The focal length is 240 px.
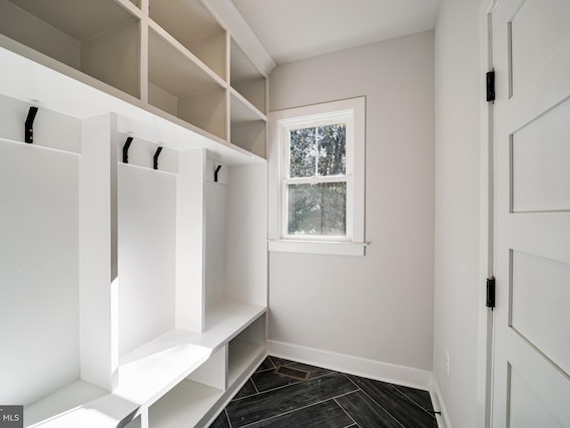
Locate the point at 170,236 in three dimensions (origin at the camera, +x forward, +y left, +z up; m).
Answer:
(1.82, 0.87, -0.17)

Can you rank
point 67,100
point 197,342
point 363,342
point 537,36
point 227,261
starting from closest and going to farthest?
point 537,36
point 67,100
point 197,342
point 363,342
point 227,261

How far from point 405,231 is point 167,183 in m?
1.88

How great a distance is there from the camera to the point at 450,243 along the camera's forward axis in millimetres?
1500

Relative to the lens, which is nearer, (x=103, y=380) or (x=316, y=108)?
(x=103, y=380)

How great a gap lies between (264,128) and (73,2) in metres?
1.51

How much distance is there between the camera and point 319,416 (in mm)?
1625

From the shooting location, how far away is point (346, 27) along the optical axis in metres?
1.90

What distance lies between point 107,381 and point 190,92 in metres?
1.83

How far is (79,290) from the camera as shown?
4.05 feet

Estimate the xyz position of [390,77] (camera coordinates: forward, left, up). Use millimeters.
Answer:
(2041, -853, 1116)

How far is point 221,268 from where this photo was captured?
2416 mm

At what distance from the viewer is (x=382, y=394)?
1.87 meters

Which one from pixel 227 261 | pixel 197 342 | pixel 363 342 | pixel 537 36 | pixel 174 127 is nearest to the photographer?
pixel 537 36

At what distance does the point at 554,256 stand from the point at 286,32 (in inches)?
83.1

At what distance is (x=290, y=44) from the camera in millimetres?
2064

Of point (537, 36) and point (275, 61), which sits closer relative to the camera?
point (537, 36)

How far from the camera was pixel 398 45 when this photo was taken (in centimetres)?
202

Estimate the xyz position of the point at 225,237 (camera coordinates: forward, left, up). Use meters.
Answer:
(2.47, 0.61, -0.24)

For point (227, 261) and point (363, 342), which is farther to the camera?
point (227, 261)

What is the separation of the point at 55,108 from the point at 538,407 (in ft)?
6.81

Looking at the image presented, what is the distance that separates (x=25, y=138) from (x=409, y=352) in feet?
9.02

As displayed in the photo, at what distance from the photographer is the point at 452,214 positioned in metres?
1.46
